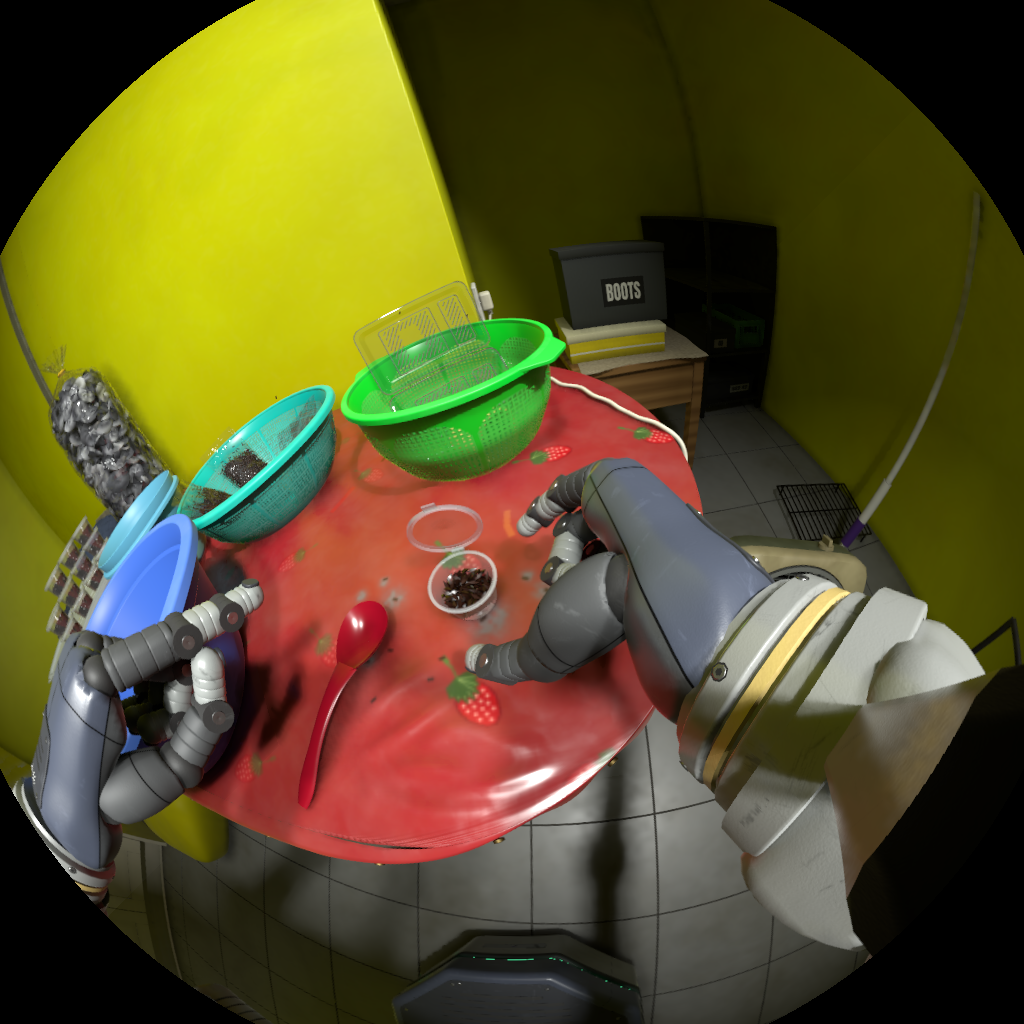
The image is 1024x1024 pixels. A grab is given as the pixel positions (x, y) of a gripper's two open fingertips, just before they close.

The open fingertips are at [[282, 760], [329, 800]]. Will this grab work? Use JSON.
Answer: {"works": false, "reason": "off_balance"}

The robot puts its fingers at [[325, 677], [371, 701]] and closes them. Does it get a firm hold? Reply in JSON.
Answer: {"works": true}

